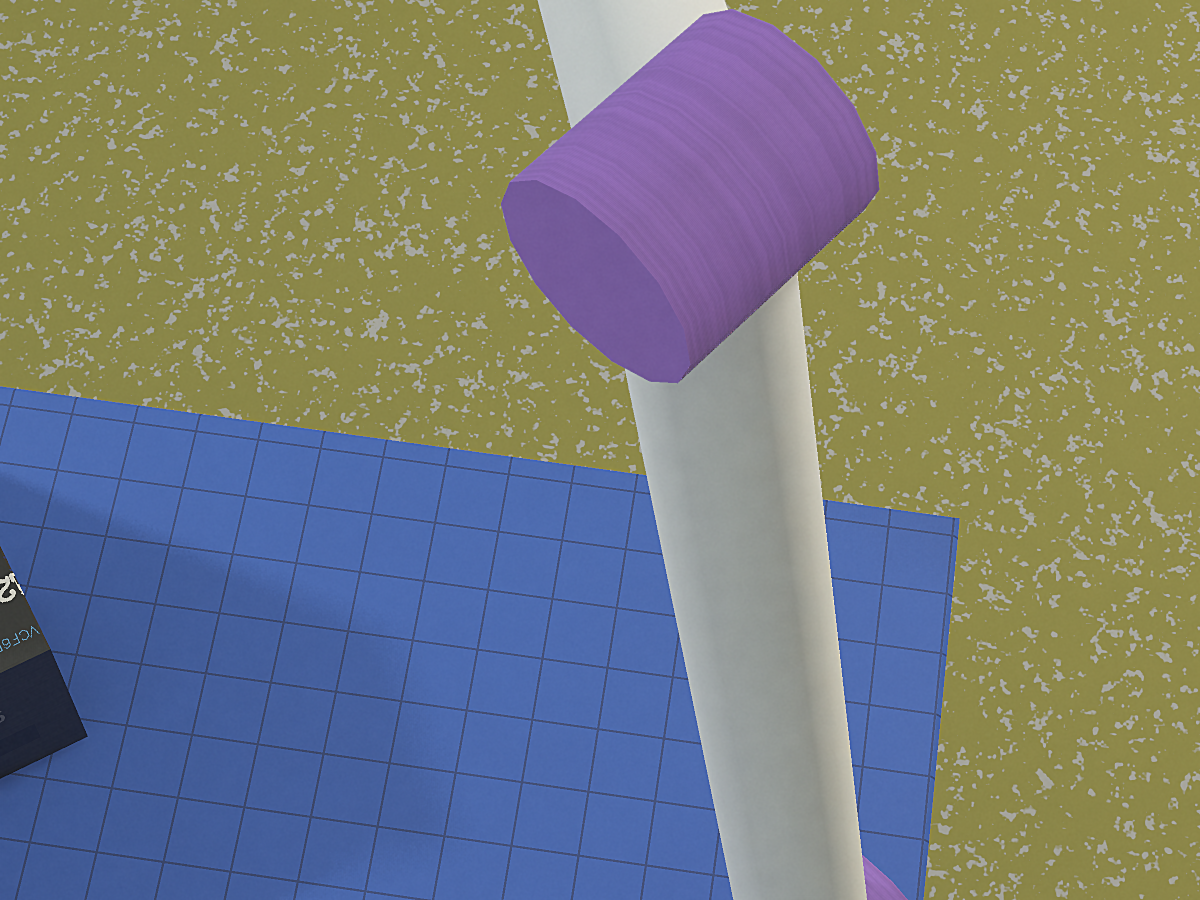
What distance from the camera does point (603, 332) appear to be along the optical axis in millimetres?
602

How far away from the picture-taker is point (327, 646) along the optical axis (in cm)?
112.0

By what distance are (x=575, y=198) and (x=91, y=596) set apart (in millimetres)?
610

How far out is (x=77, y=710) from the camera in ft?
3.627

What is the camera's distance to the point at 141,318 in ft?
6.448

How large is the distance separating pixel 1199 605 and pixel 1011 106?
0.418 meters

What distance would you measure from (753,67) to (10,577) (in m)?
0.532

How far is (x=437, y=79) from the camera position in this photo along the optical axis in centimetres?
206.1

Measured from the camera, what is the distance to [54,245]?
199.1cm

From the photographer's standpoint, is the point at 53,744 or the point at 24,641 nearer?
the point at 24,641

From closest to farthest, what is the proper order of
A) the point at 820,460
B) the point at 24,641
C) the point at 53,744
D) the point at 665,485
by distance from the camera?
the point at 665,485 → the point at 24,641 → the point at 53,744 → the point at 820,460

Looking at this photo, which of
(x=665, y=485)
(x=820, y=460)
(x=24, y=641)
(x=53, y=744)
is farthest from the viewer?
(x=820, y=460)

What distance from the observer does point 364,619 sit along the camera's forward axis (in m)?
1.125

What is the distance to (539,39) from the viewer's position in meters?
2.078

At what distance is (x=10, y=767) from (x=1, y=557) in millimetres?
102

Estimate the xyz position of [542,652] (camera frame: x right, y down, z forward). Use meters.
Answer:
(-0.023, 0.083, 1.120)

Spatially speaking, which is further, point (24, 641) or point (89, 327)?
point (89, 327)

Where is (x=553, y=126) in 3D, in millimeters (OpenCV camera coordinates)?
(-35, -241, 2044)

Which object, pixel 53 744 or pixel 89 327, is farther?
pixel 89 327

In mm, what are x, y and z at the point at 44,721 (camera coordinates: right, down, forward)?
(-216, 105, 1067)

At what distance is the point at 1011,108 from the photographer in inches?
81.02

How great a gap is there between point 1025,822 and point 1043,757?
0.048 meters

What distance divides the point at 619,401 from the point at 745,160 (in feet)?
4.496
